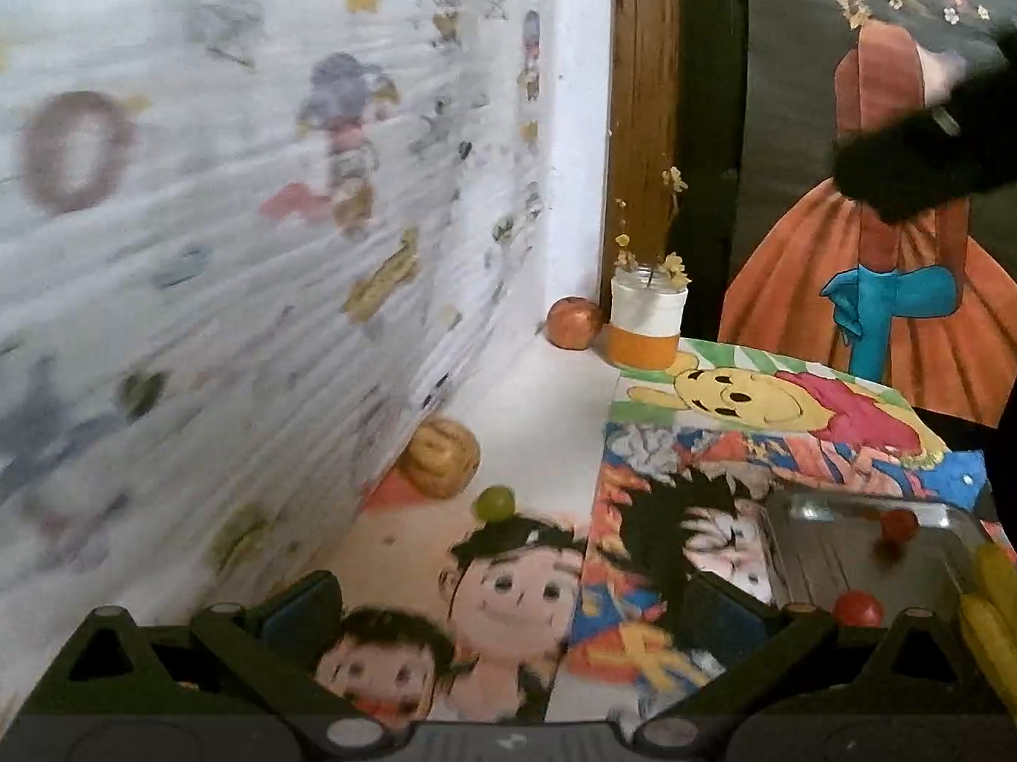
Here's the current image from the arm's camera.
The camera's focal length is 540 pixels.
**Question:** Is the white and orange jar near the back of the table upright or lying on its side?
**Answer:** Upright

**Question:** For my lab report, what is the width of the apple at <574, 323>? Reply in plain English.
**Answer:** I'd say 61 mm.

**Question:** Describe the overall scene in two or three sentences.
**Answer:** A gripper reaches over a surface covered with colourful cartoon pictures, beside a wall covering printed with faded figures. Several round fruit-like objects, a container of flowers and a tray sit on the surface. A picture of someone in an orange dress with blue gloves is in the background.

**Question:** Looking at this photo, is the metal tray at <818, 567> or the printed cloth at <217, 233> farther from where the picture was taken? Reply in plain English.
**Answer:** The metal tray.

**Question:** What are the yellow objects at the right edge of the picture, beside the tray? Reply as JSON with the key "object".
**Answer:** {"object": "bananas"}

